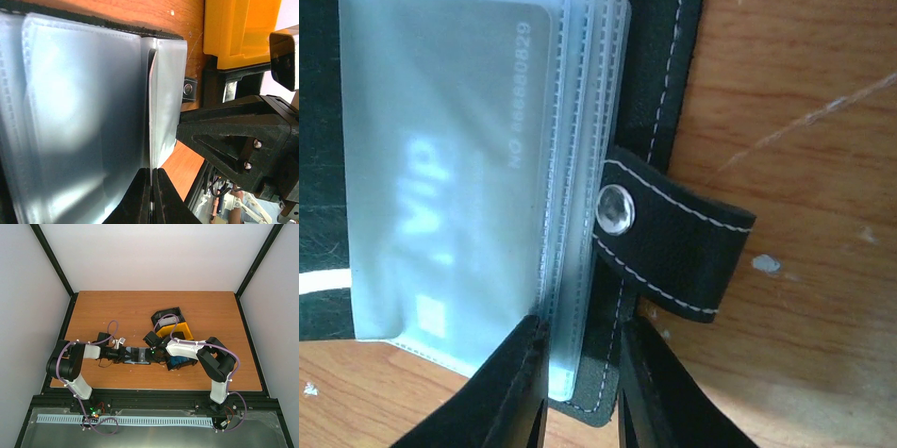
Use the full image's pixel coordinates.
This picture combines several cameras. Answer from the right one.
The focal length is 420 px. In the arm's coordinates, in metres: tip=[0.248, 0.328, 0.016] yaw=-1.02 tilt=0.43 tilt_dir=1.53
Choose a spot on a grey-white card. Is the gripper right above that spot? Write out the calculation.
Grey-white card: at (445, 182)
Where the gripper would land: (588, 332)
Error right in the picture ≈ -0.029 m
Error up in the picture ≈ 0.035 m
Picture right, in the arm's axes = (cos(yaw), sin(yaw)) = (cos(-1.02), sin(-1.02)) = (0.523, -0.852)
Picture up, in the arm's axes = (-sin(yaw), cos(yaw)) = (0.852, 0.523)
Move = error right * picture right + error up * picture up = -0.029 * (0.523, -0.852) + 0.035 * (0.852, 0.523) = (0.015, 0.043) m
Target = tip + move = (0.248, 0.328) + (0.015, 0.043) = (0.263, 0.371) m
Distance to move = sqrt(0.015^2 + 0.043^2) = 0.046 m
Lined up (within 0.02 m)? 0.046 >= 0.02, so no
